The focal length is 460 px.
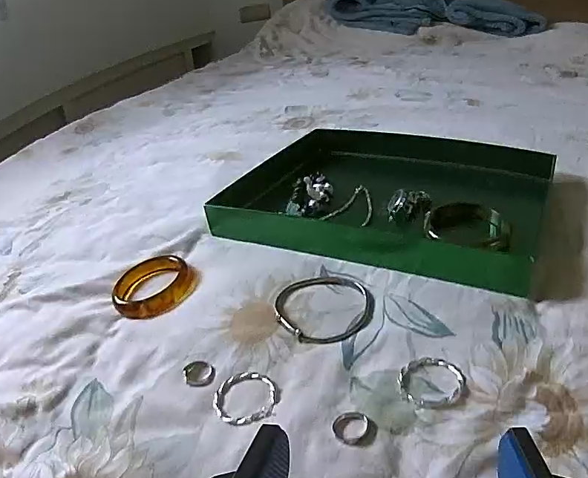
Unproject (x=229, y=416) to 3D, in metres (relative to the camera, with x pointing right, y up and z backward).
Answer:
(-0.042, -0.103, -0.259)

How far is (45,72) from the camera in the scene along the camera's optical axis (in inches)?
57.27

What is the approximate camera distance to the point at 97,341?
350mm

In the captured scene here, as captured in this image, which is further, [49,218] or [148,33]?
[148,33]

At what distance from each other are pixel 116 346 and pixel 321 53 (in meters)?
1.325

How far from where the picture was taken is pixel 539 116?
2.084ft

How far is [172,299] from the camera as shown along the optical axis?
1.216 feet

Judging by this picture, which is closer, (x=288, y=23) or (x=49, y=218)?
(x=49, y=218)

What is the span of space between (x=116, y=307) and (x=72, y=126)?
2.569ft

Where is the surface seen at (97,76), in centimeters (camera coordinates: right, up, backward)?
(-82.3, 67.6, -167.9)

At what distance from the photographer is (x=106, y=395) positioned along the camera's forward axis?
11.60 inches

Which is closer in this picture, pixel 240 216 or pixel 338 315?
pixel 338 315

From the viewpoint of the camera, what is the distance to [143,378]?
30.1 cm

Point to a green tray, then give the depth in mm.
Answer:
(369, 254), 356 mm

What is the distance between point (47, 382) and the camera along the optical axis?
320 millimetres

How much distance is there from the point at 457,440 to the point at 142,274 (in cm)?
31.4

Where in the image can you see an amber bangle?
(155, 285)

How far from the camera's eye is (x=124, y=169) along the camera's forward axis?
705 millimetres

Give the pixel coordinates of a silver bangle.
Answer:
(322,309)

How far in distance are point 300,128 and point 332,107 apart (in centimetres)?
11.8
